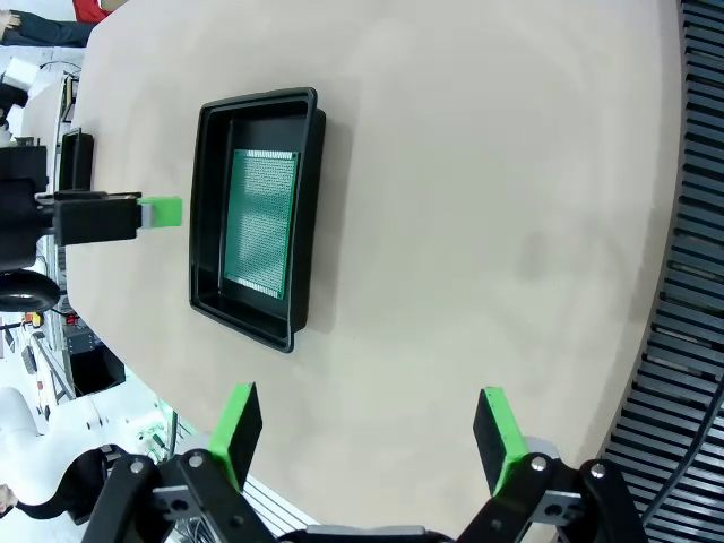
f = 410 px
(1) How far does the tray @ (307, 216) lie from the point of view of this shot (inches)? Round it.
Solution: Depth: 11 in.
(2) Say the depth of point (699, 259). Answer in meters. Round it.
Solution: It's roughly 0.15 m from the lens.
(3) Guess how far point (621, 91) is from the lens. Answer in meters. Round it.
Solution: 0.17 m, roughly.
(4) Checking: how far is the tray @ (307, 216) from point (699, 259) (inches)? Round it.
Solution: It's about 10 in.
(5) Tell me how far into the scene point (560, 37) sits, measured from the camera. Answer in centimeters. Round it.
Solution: That's 19 cm.
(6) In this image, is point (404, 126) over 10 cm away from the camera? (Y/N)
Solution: Y
